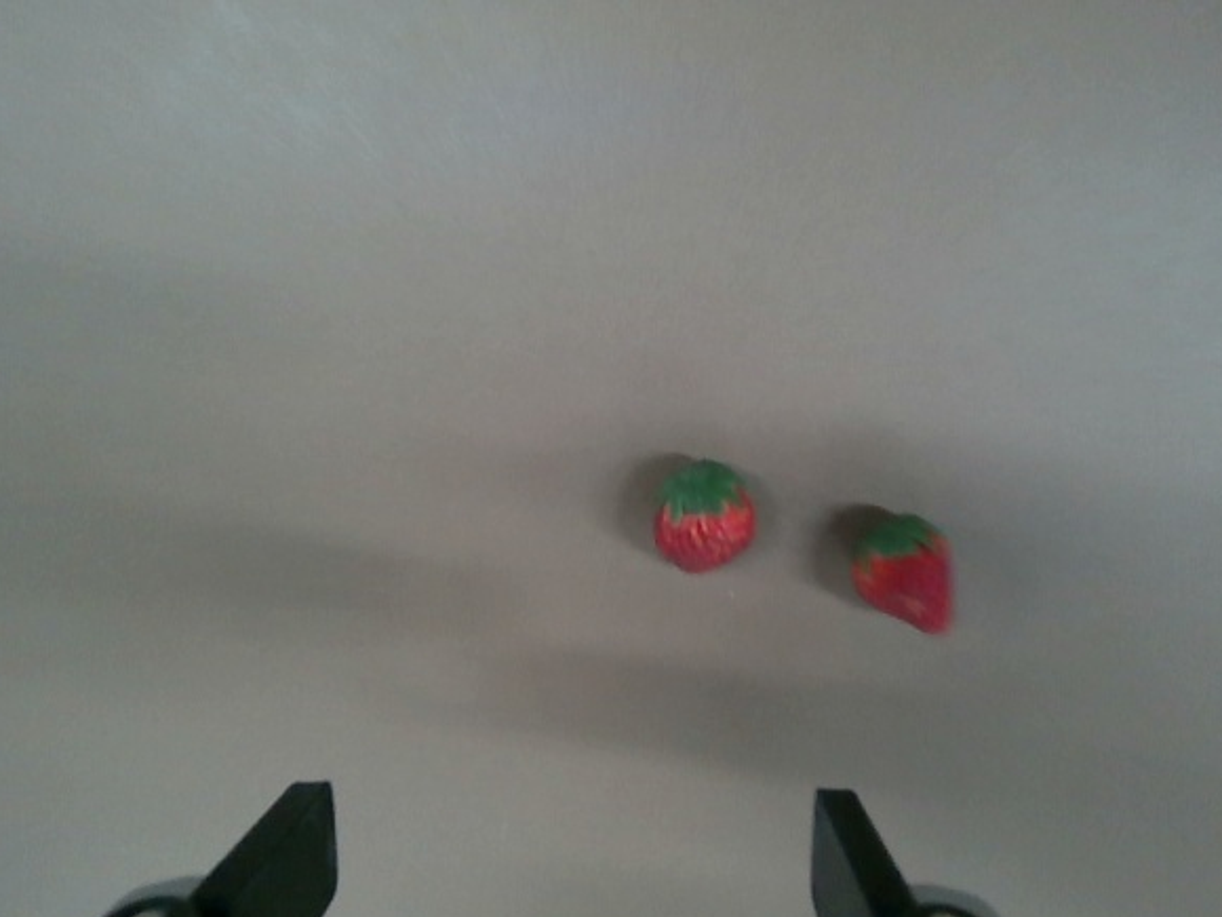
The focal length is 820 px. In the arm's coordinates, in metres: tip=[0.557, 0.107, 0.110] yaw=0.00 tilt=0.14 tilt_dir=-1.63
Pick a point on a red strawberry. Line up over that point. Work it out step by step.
Red strawberry: at (706, 517)
Where the gripper would land: (602, 599)
Gap right in the image ≈ 0.032 m
Gap up in the image ≈ 0.036 m
Image right, in the arm's axes = (cos(yaw), sin(yaw)) = (cos(0.00), sin(0.00)) = (1.000, 0.000)
Image up, in the arm's axes = (-sin(yaw), cos(yaw)) = (0.000, 1.000)
Move = gap right × image right + gap up × image up = 0.032 × (1.000, 0.000) + 0.036 × (0.000, 1.000) = (0.032, 0.036) m
New position = tip + move = (0.557, 0.107) + (0.032, 0.036) = (0.589, 0.143) m
Distance to move = √(0.032² + 0.036²) = 0.048 m
Lined up already (within 0.02 m)? 0.048 ≥ 0.02, so no
